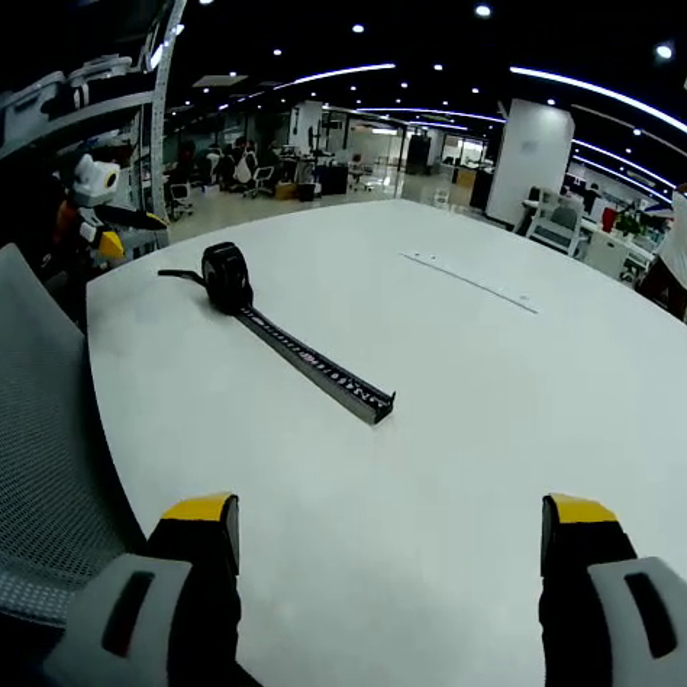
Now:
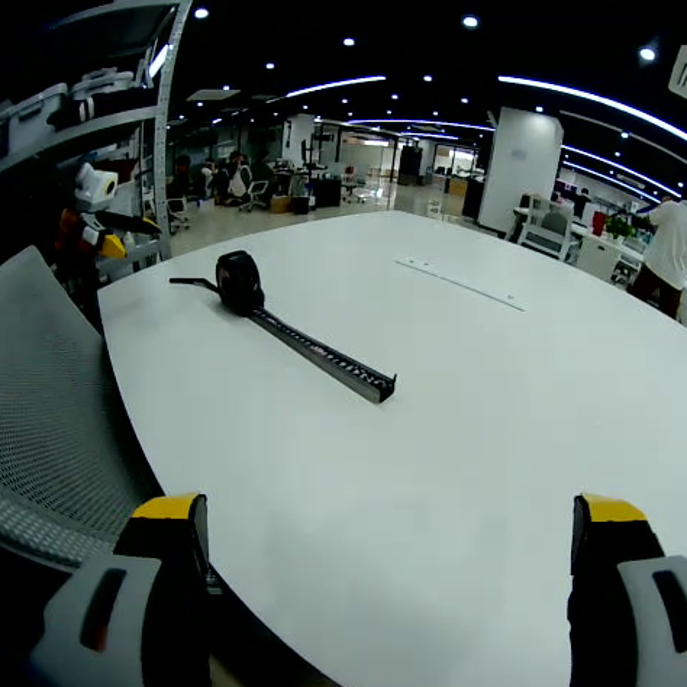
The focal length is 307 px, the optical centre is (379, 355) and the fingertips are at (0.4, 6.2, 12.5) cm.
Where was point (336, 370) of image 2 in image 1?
[328, 383]
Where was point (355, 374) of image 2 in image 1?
[349, 389]
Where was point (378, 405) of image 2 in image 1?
[374, 427]
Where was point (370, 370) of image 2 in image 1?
[365, 384]
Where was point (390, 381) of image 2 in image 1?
[388, 400]
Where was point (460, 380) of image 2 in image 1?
[466, 393]
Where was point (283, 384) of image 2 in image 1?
[267, 398]
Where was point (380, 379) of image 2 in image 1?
[376, 396]
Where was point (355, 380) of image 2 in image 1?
[349, 396]
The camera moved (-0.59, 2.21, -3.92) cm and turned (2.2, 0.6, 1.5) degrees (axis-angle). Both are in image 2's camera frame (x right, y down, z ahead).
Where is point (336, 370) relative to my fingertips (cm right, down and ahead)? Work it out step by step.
Match in image 1: (328, 383)
Lens distortion: small
Corrected for the turn = (328, 383) rotated by (-2.2, -0.6, -1.5) degrees = (325, 396)
Parallax in y = 396 - 370 = 26 px
Pixels from centre = 396 - 355 = 41 px
Depth = (focal length * move down - pixels from centre * move ahead) / parallax = (307 * 2.21 - 41 * (-3.92)) / 26 = (678.47 - (-160.72)) / 26 = 839.19 / 26 = 32.3 cm
Right of the camera = (x - centre x) * depth / focal length = (336 - 379) * 32.3 / 307 = -4.5 cm
Down from the camera = (y - centre y) * depth / focal length = (370 - 355) * 32.3 / 307 = 1.6 cm
Offset = (right, down, depth) - fingertips = (-4.5, 1.6, 32.3) - (0.4, 6.2, 12.5) = (-4.9, -4.6, 19.8) cm
Is that point where the fingertips would close? no
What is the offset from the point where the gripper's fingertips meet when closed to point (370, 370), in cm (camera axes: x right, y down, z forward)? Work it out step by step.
Match in image 1: (365, 384)
Lens distortion: small
Corrected for the turn = (365, 384) rotated by (-2.2, -0.6, -1.5) degrees = (363, 396)
Parallax in y = 396 - 370 = 26 px
Pixels from centre = 396 - 355 = 41 px
Depth = (focal length * move down - pixels from centre * move ahead) / parallax = (307 * 2.21 - 41 * (-3.92)) / 26 = (678.47 - (-160.72)) / 26 = 839.19 / 26 = 32.3 cm
Right of the camera = (x - centre x) * depth / focal length = (370 - 379) * 32.3 / 307 = -0.9 cm
Down from the camera = (y - centre y) * depth / focal length = (370 - 355) * 32.3 / 307 = 1.6 cm
Offset = (right, down, depth) - fingertips = (-0.9, 1.6, 32.3) - (0.4, 6.2, 12.5) = (-1.3, -4.6, 19.8) cm
Is that point where the fingertips would close? no
